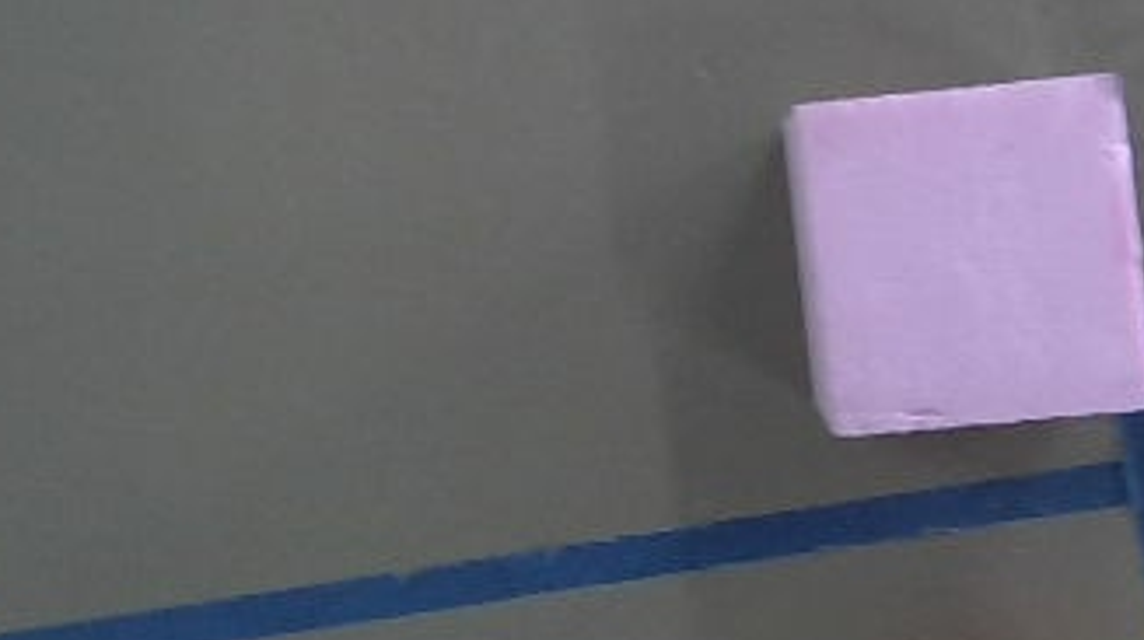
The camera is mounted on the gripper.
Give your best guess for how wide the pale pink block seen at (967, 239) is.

Around 6.2 centimeters, I'd say.

